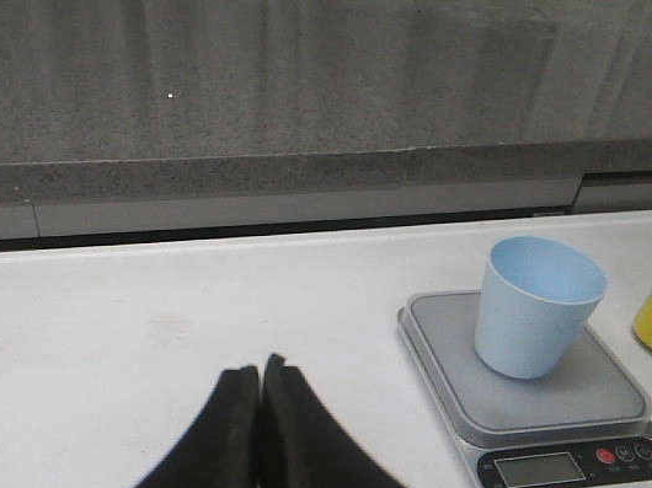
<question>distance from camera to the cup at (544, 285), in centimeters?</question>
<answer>Approx. 43.7cm.</answer>
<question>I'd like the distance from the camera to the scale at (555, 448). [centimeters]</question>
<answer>Approx. 40.8cm.</answer>
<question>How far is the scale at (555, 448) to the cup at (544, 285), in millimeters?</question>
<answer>Approx. 112mm.</answer>
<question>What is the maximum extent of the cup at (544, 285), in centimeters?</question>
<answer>Approx. 10.0cm.</answer>
